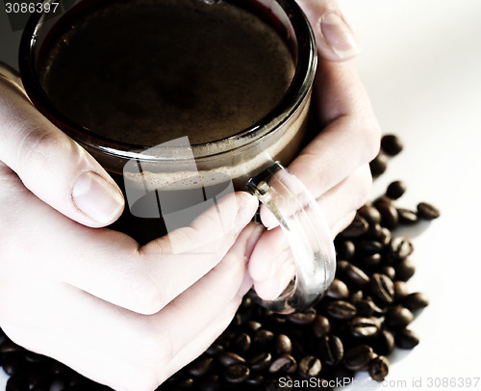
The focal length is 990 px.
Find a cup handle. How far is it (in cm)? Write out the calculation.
Location: (299, 237)
Endpoints: (278, 162), (313, 304)
Size in the image = √((313 - 278)² + (304 - 162)²) = 146 px
Actual size ≈ 4.3 cm
Depth = focal length × actual size / size in the image = 990 × 4.3 / 146 = 29.2 cm
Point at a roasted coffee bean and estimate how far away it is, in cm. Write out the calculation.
Location: (331, 350)
Endpoints: (327, 334), (335, 364)
Size in the image = √((335 - 327)² + (364 - 334)²) = 31 px
Actual size ≈ 1.1 cm
Depth = focal length × actual size / size in the image = 990 × 1.1 / 31 = 35.1 cm
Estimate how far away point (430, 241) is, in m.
0.396
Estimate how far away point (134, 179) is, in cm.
27.8
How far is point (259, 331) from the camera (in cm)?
36.5
